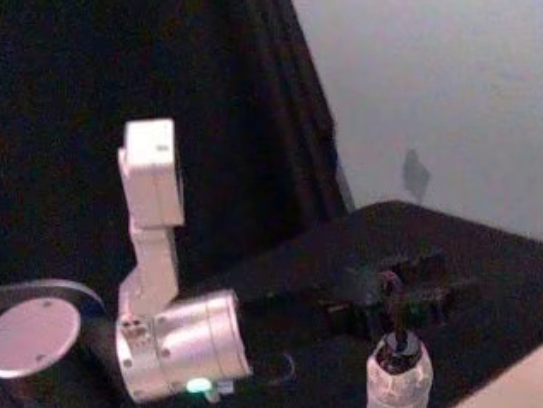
1. Give the depth of the surface at (499, 367) relative to the camera.
Options: 33.4 cm | 21.5 cm | 13.9 cm | 51.9 cm
51.9 cm
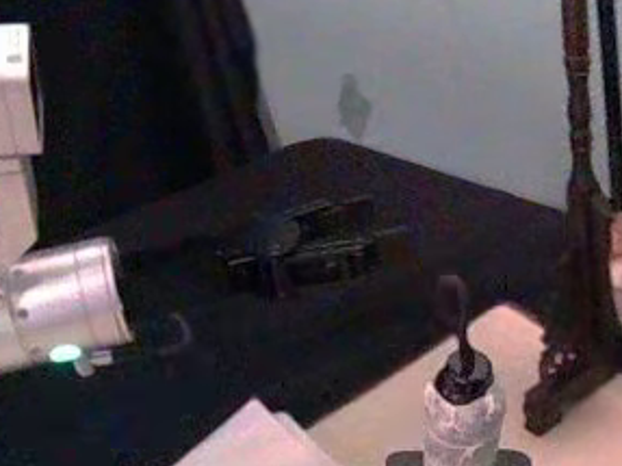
2. Give the depth of the surface at (581, 343) relative to the camera.
Options: 23.5 cm | 46.8 cm | 93.5 cm | 186.8 cm
46.8 cm
